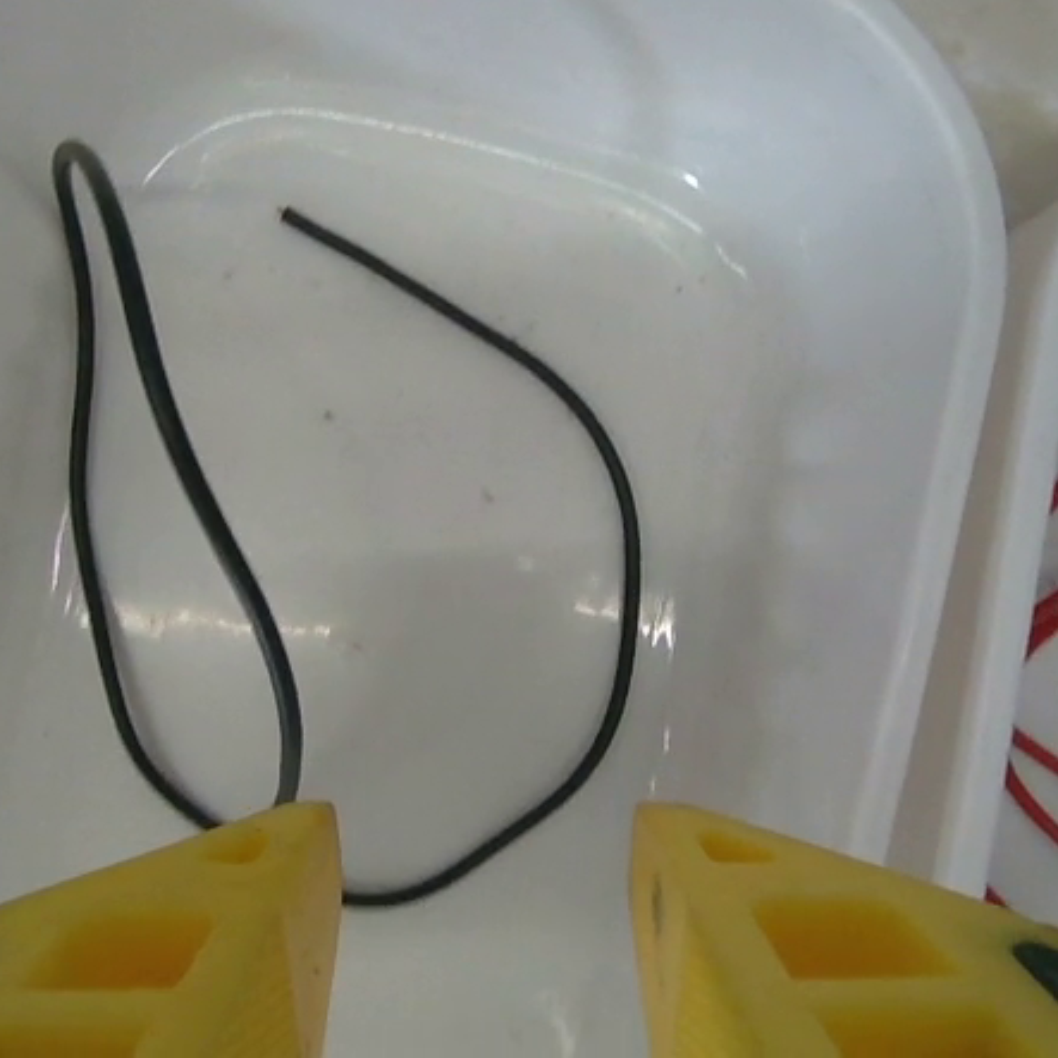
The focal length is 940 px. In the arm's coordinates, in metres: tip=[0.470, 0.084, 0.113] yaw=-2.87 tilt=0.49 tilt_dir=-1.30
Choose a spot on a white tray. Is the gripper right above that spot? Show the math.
White tray: pixel (653, 137)
Where the gripper would land: (480, 688)
Offset right in the picture ≈ 0.033 m
Offset up in the picture ≈ 0.106 m
Picture right, in the arm's axes = (cos(yaw), sin(yaw)) = (cos(-2.87), sin(-2.87)) = (-0.963, -0.268)
Picture up, in the arm's axes = (-sin(yaw), cos(yaw)) = (0.268, -0.963)
Move = offset right × picture right + offset up × picture up = 0.033 × (-0.963, -0.268) + 0.106 × (0.268, -0.963) = (-0.003, -0.111) m
Target = tip + move = (0.470, 0.084) + (-0.003, -0.111) = (0.467, -0.027) m
Length of the move = √((-0.003)² + (-0.111)²) = 0.111 m
Lined up (within 0.02 m)? 0.111 ≥ 0.02, so no
